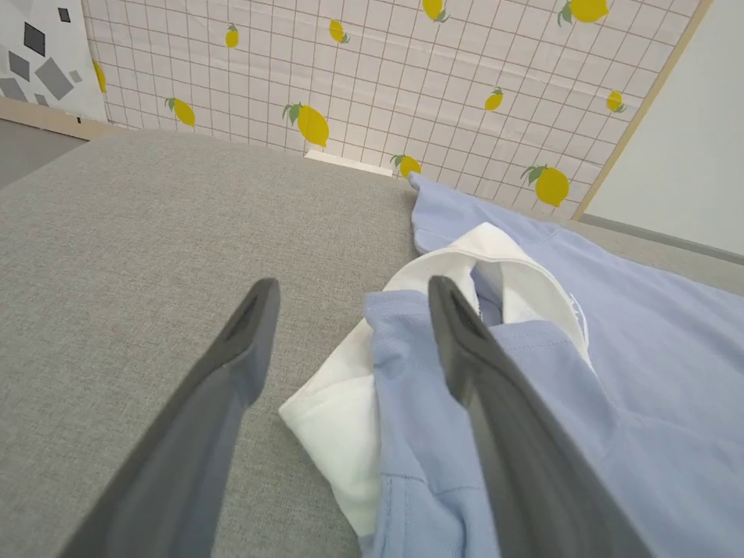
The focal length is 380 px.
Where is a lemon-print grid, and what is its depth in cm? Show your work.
Location: (399, 85)
Edges: (107, 105), (639, 105)
Span in the image = 639 − 107 = 532 px
Actual span ≈ 126.7 cm
Depth = focal length × actual span ÷ span in the image = 380 × 126.7 ÷ 532 = 90.5 cm
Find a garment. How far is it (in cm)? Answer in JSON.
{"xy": [705, 430], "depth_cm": 22.8}
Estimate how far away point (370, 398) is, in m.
0.184
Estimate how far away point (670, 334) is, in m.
0.294
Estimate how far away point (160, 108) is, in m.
0.985
